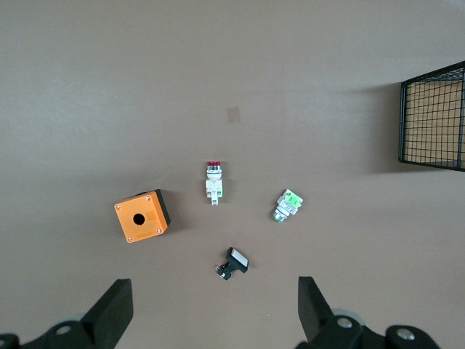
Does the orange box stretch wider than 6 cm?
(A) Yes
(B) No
(A)
